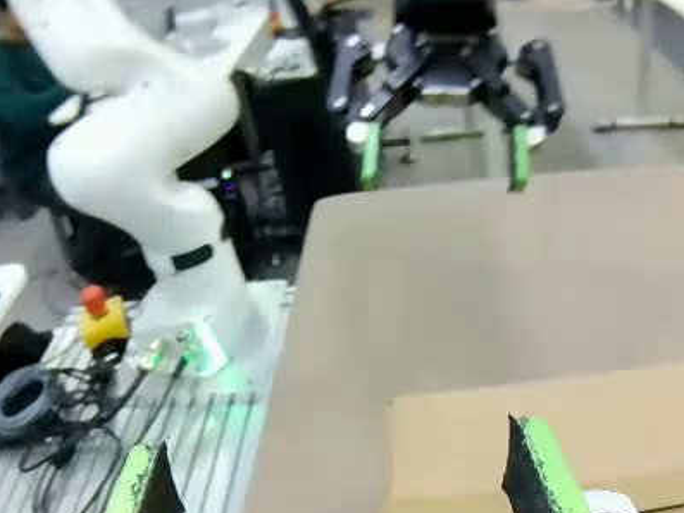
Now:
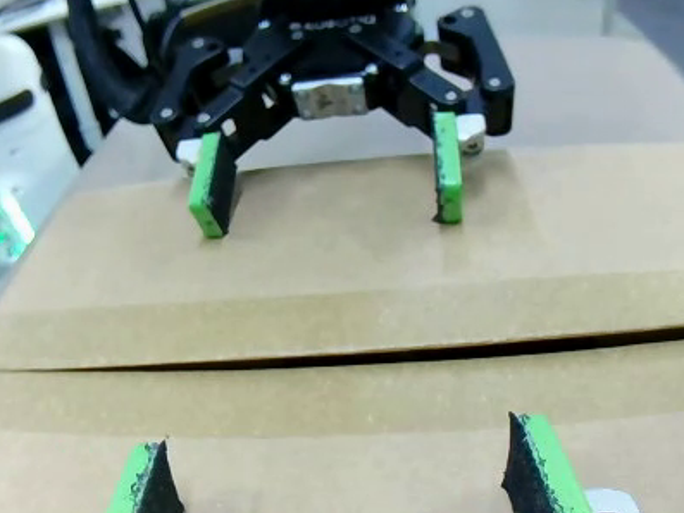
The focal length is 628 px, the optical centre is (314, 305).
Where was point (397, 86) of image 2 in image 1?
moved
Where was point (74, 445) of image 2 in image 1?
out of view
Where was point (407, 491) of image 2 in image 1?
out of view
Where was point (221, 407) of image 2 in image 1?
out of view
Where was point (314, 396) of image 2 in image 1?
out of view
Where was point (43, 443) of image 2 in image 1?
out of view
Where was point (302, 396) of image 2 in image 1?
out of view
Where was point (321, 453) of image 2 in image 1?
out of view
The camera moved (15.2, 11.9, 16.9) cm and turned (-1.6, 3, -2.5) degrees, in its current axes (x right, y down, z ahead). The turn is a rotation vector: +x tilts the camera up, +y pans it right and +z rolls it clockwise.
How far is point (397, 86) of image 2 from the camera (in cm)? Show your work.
In image 1: it moved, so can't triangulate
Estimated depth: about 24.3 cm
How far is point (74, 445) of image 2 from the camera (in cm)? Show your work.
In image 1: out of view, so can't triangulate
Estimated depth: about 16.7 cm
